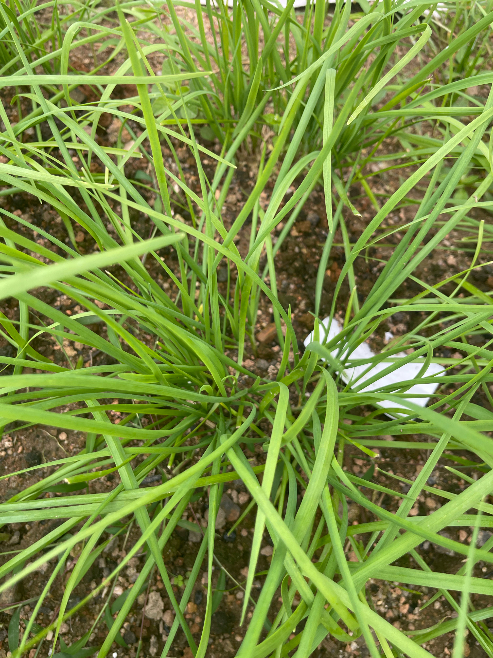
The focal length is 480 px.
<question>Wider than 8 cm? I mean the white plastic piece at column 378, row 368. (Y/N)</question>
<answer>N</answer>
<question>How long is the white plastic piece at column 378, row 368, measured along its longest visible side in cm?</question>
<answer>approximately 9 cm</answer>
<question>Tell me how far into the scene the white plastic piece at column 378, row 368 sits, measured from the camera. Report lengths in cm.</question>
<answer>approximately 31 cm</answer>
